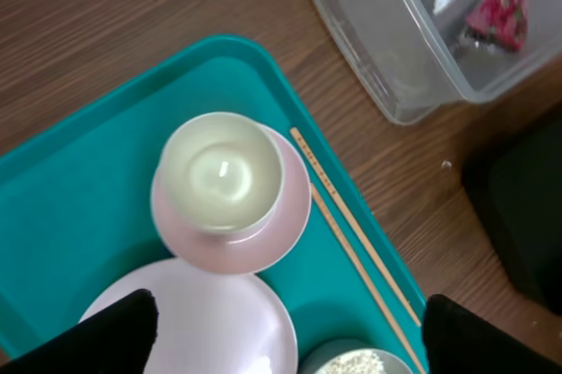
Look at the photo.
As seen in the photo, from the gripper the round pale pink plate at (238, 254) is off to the left.
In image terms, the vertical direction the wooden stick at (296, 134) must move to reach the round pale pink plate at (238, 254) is down.
